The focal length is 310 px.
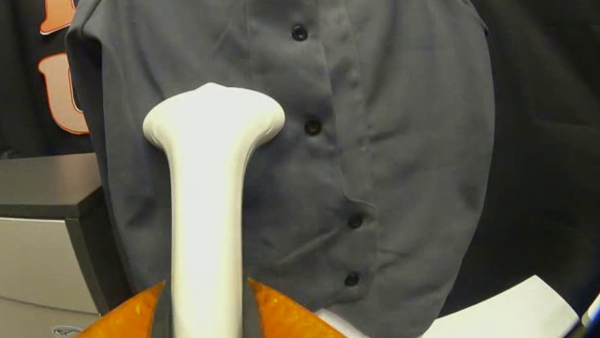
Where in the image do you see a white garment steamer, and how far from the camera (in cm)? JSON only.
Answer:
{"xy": [209, 223], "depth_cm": 13.2}

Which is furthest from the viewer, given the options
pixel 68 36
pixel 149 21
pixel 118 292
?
pixel 118 292

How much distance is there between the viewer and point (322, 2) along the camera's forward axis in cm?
26.6

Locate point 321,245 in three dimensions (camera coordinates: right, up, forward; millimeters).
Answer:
(24, -83, 286)

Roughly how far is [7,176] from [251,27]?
1.414 ft

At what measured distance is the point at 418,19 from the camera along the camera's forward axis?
0.929 feet

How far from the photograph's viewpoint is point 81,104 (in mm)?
229

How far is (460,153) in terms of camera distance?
0.293m

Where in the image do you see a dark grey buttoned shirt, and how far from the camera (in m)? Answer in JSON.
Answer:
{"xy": [349, 92], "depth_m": 0.276}

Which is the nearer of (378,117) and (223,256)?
(223,256)

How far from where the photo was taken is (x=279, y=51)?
0.847 feet

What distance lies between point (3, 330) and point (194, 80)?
55.3 centimetres

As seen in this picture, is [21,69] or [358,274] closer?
[358,274]

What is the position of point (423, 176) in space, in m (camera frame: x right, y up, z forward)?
(0.129, -0.009, 0.299)

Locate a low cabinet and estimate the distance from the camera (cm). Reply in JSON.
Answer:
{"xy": [3, 251], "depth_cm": 22.0}

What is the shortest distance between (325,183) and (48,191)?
0.301 m

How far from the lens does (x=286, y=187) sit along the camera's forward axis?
276 millimetres

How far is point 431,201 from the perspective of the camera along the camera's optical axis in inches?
11.88

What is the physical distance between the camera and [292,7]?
25.8 cm

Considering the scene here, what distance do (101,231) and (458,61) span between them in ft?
1.438
